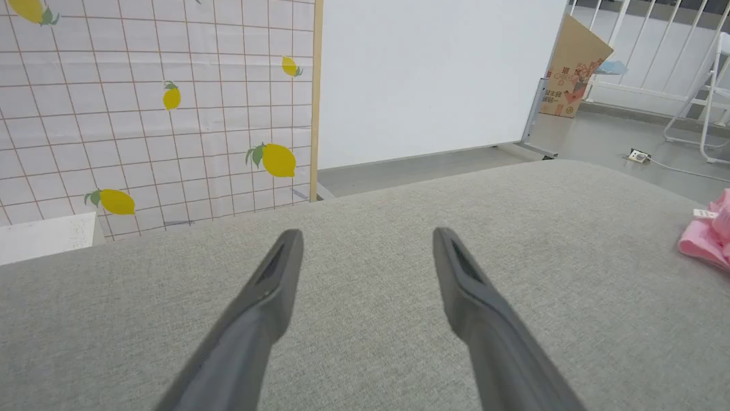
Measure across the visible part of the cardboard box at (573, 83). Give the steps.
Actual size ~ 52.9 cm
Edge pixels: (564, 116), (589, 30)
Size in the image = sqrt((589 - 564)**2 + (116 - 30)**2) = 90 px
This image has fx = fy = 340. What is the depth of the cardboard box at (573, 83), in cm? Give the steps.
Distance from the camera = focal length * actual size / size in the image = 340 * 52.9 / 90 = 199.8 cm
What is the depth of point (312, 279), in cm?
20.4
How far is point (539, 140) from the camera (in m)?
1.78
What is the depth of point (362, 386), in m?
0.15
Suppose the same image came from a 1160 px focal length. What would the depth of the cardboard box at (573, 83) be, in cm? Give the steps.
Distance from the camera = focal length * actual size / size in the image = 1160 * 52.9 / 90 = 681.8 cm
